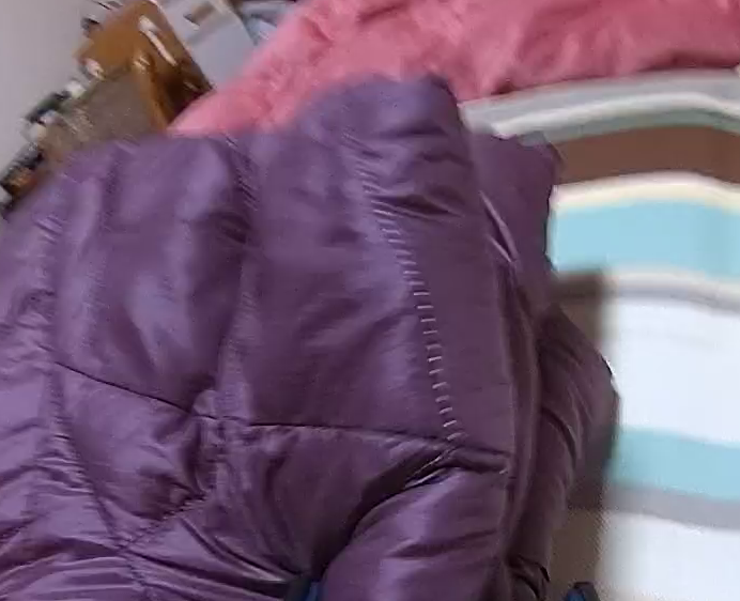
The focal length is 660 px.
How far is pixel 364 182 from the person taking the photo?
0.125m

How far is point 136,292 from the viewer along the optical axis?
0.465 ft

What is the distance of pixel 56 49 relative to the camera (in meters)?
1.957

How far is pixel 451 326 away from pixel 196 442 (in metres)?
0.054

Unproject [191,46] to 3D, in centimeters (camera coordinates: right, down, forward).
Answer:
(-56.2, -80.8, 189.9)

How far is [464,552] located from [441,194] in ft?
0.212

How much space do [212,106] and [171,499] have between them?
72.5 cm

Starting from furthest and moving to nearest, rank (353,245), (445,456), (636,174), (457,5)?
(457,5) → (636,174) → (353,245) → (445,456)

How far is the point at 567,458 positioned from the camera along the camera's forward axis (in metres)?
0.132

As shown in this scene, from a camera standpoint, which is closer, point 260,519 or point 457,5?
point 260,519

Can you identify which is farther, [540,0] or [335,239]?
[540,0]

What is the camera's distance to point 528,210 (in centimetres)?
16.5

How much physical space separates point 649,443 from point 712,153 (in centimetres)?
14.3

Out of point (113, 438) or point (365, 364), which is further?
point (113, 438)

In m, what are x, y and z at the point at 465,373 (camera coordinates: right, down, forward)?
(0.015, 0.012, 0.105)

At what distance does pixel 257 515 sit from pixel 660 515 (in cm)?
9.2

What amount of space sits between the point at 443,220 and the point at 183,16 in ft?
6.827

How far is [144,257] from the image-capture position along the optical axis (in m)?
0.147

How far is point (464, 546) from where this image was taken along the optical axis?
0.303 ft

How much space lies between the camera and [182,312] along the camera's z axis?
13.4 cm

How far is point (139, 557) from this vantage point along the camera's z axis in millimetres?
118

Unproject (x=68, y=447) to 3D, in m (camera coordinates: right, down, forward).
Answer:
(-0.069, 0.030, 0.135)

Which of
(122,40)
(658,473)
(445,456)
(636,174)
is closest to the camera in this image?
(445,456)
